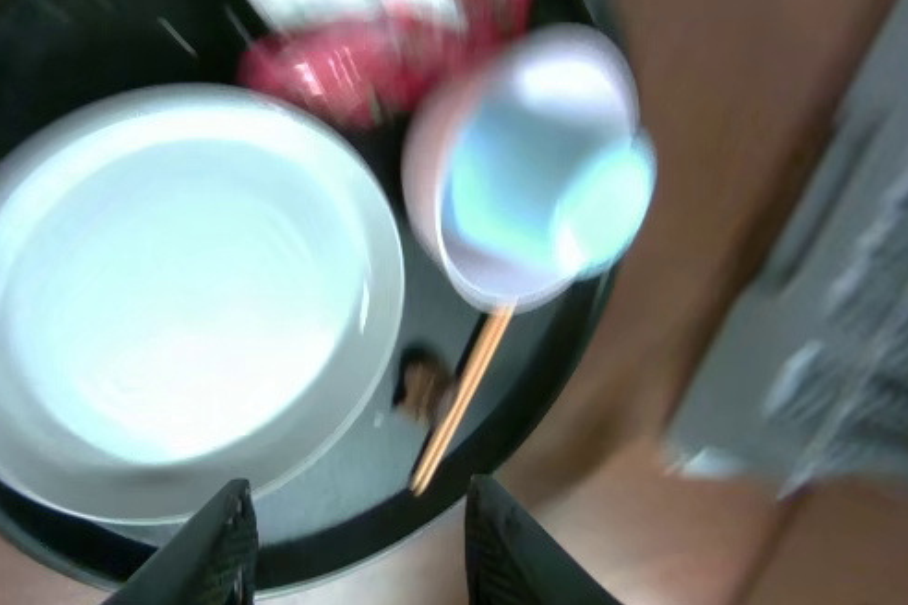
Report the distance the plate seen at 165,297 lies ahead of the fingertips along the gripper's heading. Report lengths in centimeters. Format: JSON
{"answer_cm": 14.6}
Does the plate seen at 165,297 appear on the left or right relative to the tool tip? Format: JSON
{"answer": "left"}
